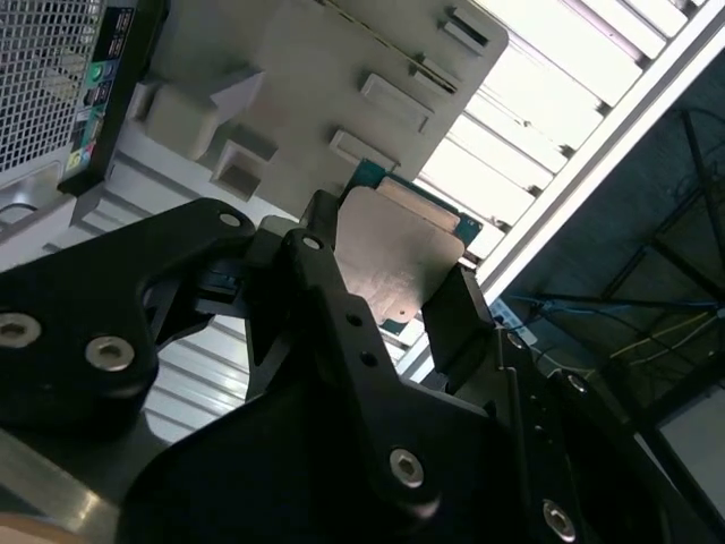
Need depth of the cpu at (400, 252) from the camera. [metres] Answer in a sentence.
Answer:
The cpu at (400, 252) appears at a camera distance of 0.14 m.
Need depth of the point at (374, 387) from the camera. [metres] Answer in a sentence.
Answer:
The point at (374, 387) appears at a camera distance of 0.07 m.
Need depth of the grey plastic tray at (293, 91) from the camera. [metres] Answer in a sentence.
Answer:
The grey plastic tray at (293, 91) appears at a camera distance of 0.34 m.
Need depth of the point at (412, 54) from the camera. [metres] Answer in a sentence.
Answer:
The point at (412, 54) appears at a camera distance of 0.32 m.
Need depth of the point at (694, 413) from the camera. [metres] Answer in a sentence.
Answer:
The point at (694, 413) appears at a camera distance of 1.17 m.
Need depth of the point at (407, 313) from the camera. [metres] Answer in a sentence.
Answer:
The point at (407, 313) appears at a camera distance of 0.16 m.
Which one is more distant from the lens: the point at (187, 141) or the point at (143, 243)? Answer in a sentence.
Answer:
Between the point at (187, 141) and the point at (143, 243), the one lying at greater depth is the point at (187, 141).
